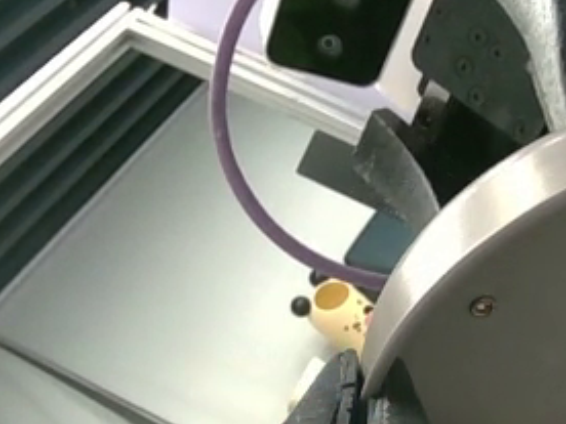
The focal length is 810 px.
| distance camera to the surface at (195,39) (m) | 0.98 |
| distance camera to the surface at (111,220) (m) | 4.22 |
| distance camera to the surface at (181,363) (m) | 3.70 |
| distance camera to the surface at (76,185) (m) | 4.26 |
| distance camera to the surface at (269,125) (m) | 3.98 |
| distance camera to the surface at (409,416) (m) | 0.11 |
